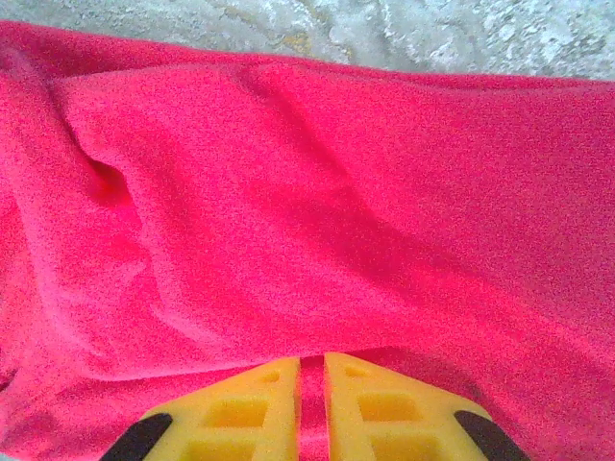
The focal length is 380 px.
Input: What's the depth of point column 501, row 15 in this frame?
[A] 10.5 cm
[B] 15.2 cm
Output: [A] 10.5 cm
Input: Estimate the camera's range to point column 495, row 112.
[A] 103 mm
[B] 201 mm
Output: [A] 103 mm
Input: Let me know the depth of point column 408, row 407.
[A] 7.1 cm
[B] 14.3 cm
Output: [A] 7.1 cm
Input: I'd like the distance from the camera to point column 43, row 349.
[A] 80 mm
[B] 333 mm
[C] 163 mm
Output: [C] 163 mm
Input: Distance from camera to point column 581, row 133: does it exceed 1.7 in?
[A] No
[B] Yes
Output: [B] Yes
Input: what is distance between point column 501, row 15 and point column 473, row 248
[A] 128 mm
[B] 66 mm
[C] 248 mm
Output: [B] 66 mm
